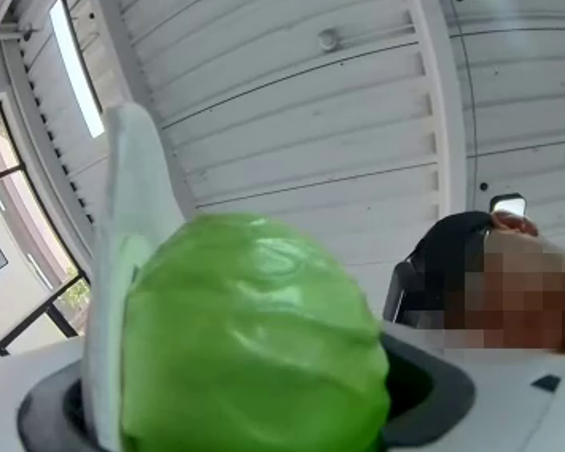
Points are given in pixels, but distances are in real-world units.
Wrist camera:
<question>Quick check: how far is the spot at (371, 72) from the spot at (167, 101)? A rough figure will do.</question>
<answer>1.4 metres</answer>
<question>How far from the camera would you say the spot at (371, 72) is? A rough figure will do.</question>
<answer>1.2 metres</answer>
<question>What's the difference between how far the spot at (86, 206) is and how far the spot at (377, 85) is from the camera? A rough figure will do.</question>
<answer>1.1 metres</answer>
